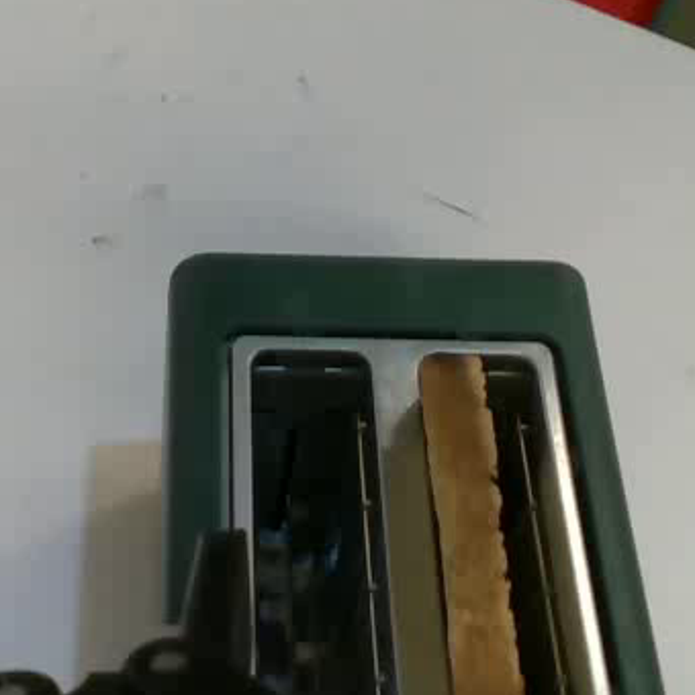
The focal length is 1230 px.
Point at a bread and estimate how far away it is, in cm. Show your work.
Location: (481, 649)
Opposite edges: (441, 563), (506, 556)
Span in pixels = √((506 − 441)² + (563 − 556)²) = 65 px
Actual span ≈ 1.4 cm
Depth = focal length × actual span ÷ span in pixels = 1230 × 1.4 ÷ 65 = 26.5 cm
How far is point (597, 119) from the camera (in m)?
0.635
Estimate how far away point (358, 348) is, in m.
0.354
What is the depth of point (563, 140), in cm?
62.6
